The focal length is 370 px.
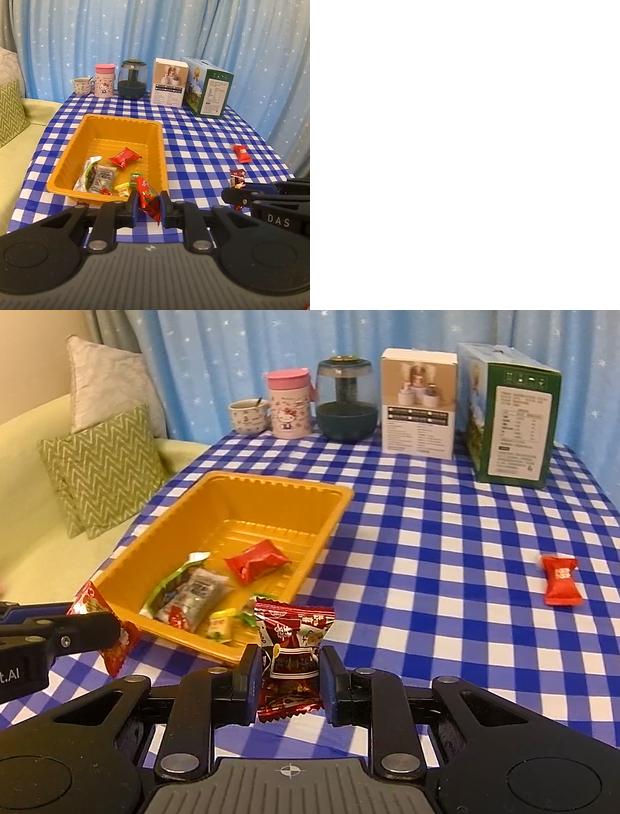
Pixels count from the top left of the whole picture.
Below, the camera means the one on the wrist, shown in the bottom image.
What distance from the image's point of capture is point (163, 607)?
0.385 m

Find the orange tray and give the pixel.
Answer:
[330,514]

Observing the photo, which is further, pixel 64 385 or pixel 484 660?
pixel 64 385

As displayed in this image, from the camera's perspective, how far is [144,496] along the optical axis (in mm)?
1256

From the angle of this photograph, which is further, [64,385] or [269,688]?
[64,385]

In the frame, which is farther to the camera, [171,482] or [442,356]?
[171,482]

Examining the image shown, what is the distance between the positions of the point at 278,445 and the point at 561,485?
0.560m

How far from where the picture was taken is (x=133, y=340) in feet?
4.224

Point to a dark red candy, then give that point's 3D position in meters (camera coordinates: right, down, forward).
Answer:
(294, 653), at (-0.006, 0.033, 0.136)

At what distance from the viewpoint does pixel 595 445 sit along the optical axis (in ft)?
2.281

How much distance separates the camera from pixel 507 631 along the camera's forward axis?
354 mm

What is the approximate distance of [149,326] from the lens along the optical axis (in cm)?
114.0

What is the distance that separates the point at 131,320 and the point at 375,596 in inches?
57.73

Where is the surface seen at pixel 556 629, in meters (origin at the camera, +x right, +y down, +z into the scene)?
(0.270, 0.073, 0.344)

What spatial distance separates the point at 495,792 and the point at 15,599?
4.315ft

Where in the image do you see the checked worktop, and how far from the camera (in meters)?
(467, 578), 0.418 meters

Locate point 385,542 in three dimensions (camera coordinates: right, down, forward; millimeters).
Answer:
(97, -25, 479)

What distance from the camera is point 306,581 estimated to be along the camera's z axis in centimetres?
43.6

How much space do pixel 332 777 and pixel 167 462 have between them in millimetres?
1453

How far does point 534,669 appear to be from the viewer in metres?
0.313
